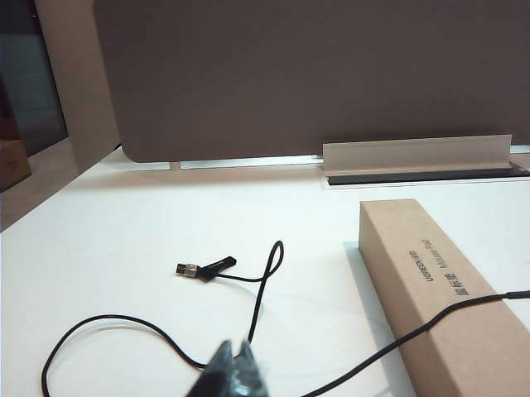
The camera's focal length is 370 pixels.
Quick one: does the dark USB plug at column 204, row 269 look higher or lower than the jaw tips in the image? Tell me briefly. In the image, the dark USB plug at column 204, row 269 appears higher than the jaw tips.
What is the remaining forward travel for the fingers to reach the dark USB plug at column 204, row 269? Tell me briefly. Still 28 centimetres.
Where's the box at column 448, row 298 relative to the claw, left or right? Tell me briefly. Easy: right.
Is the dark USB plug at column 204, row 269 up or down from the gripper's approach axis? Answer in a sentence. You'd move down.
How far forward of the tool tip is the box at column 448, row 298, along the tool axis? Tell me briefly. Approx. 15 centimetres.
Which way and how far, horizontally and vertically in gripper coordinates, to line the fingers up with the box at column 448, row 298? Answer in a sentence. You'd move 14 centimetres to the right and 12 centimetres down.
